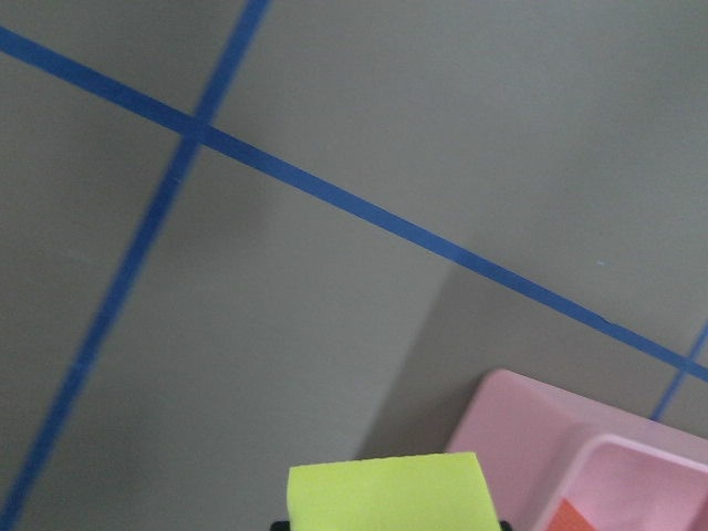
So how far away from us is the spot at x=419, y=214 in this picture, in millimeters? 293 mm.
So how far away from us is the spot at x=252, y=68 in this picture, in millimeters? 250 mm.
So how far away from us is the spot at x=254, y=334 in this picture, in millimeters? 284 mm.
